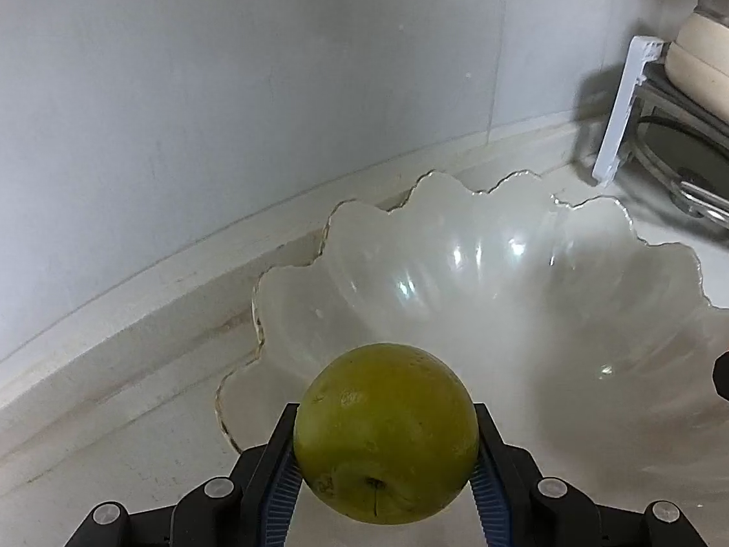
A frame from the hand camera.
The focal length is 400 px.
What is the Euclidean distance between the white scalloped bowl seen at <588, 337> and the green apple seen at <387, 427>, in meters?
They're about 0.198 meters apart.
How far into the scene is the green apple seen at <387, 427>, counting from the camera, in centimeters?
I'd say 8.3 centimeters.
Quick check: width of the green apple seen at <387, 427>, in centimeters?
Close to 4.4 centimeters.
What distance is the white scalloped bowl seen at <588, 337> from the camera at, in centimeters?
I'd estimate 23.1 centimeters.
